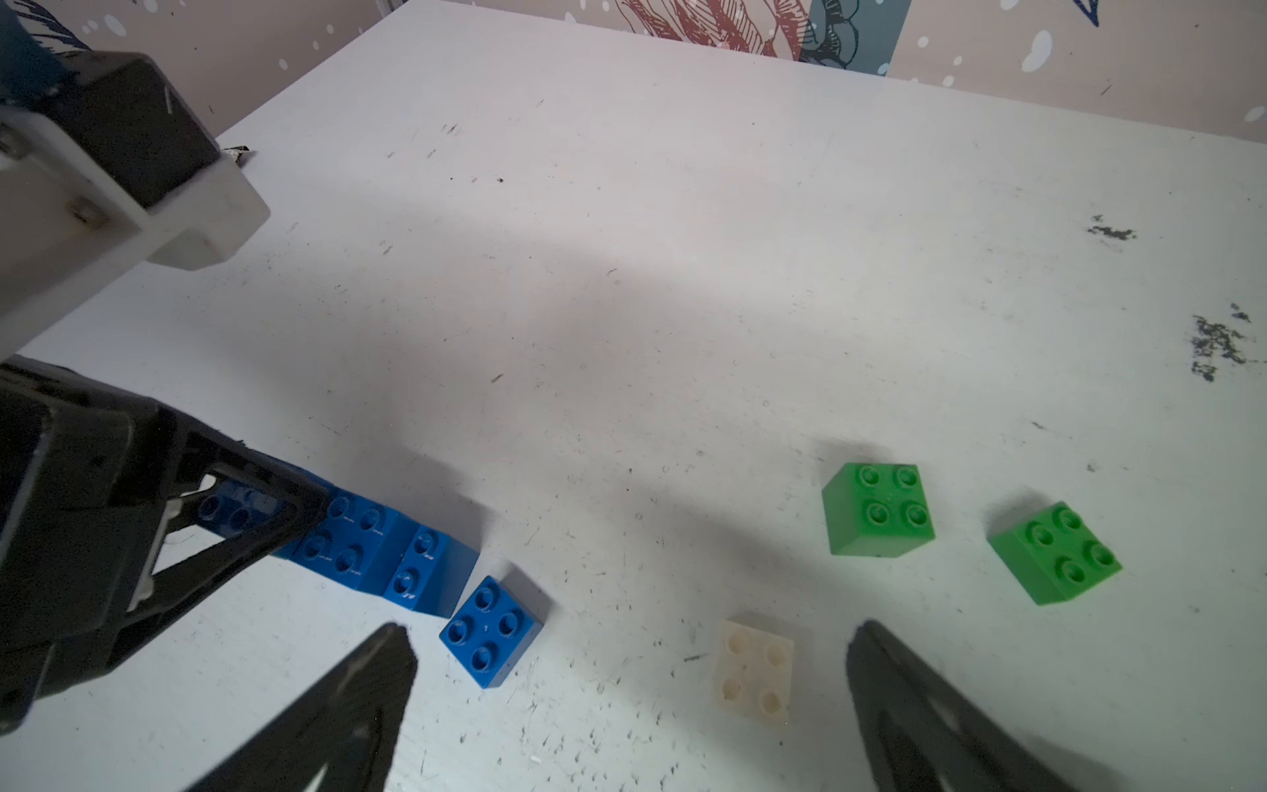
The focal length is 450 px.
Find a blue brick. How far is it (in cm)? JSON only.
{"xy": [495, 628], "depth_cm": 20.1}
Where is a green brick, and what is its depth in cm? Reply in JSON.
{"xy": [873, 496], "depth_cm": 19.9}
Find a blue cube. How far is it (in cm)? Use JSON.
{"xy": [354, 548], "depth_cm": 18.6}
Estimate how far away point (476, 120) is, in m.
0.436
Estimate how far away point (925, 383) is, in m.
0.267
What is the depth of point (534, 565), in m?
0.232
